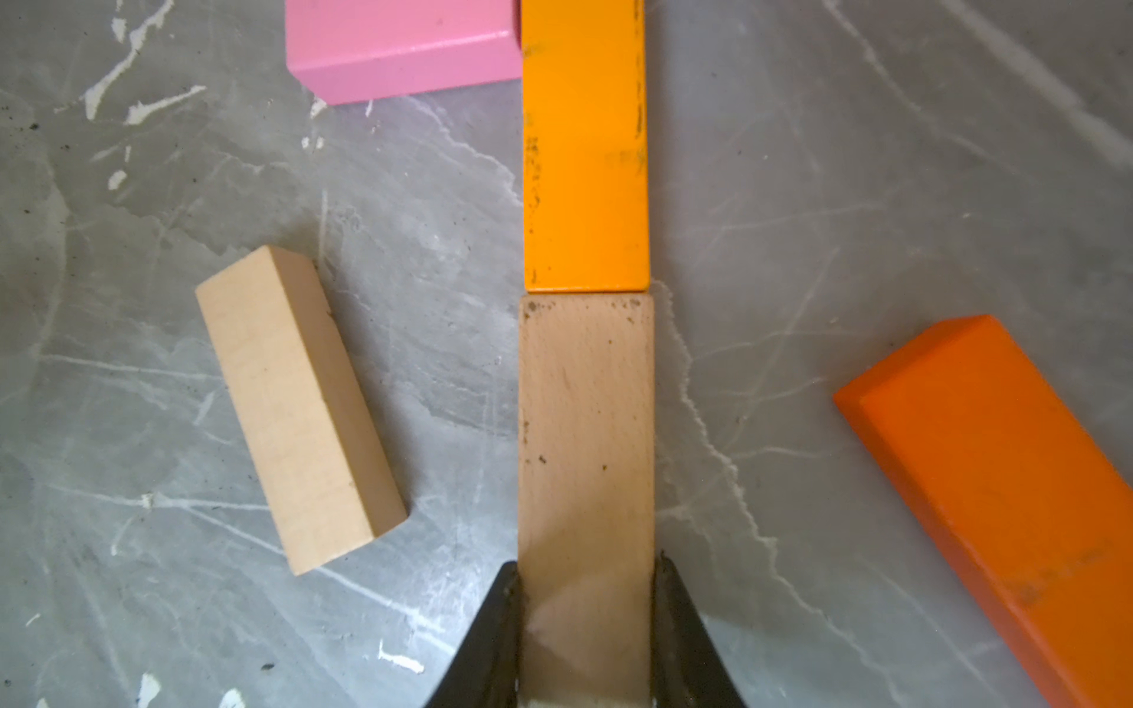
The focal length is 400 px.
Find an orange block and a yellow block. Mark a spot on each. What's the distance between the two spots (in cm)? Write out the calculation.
Orange block: pixel (1017, 495), depth ≈ 7.5 cm
Yellow block: pixel (584, 38), depth ≈ 8.5 cm
Gap across the image ≈ 12.1 cm
Depth gap = 8.5 - 7.5 = 1.0 cm
Total distance = sqrt(gap across the image^2 + depth gap^2) = sqrt(12.1^2 + 1.0^2) = 12.1 cm
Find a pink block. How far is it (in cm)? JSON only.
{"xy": [367, 50], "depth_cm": 9.7}
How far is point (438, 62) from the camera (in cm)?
9.9
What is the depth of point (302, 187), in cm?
11.5
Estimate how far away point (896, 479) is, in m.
0.085
